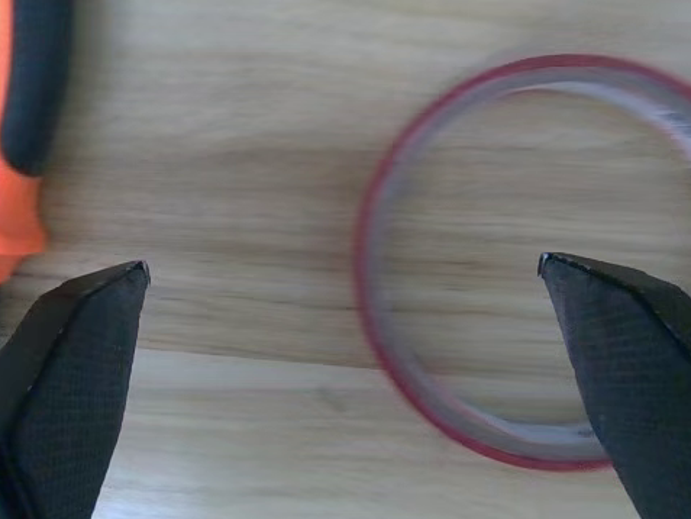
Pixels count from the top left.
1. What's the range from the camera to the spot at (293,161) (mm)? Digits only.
129
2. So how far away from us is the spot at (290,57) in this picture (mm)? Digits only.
126
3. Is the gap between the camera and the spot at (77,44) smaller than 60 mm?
nope
